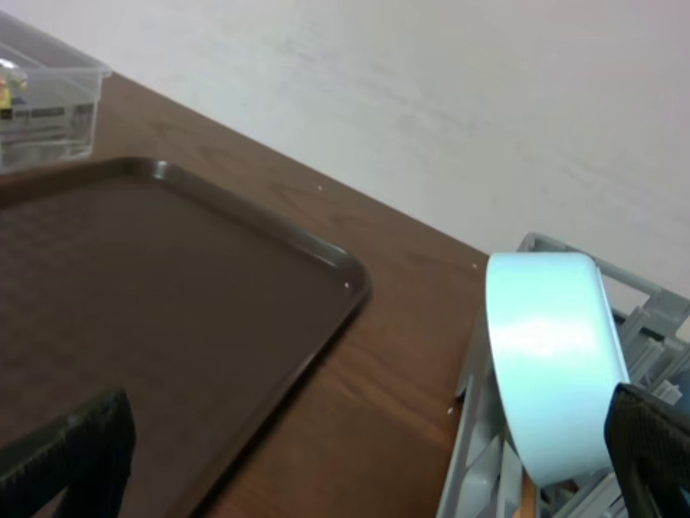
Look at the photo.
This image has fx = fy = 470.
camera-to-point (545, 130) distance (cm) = 53.2
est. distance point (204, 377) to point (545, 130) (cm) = 45.6
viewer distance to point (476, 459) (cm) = 23.6
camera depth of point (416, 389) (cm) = 36.1
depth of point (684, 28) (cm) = 44.8
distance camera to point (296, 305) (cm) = 40.1
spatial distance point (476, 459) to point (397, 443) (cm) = 8.5
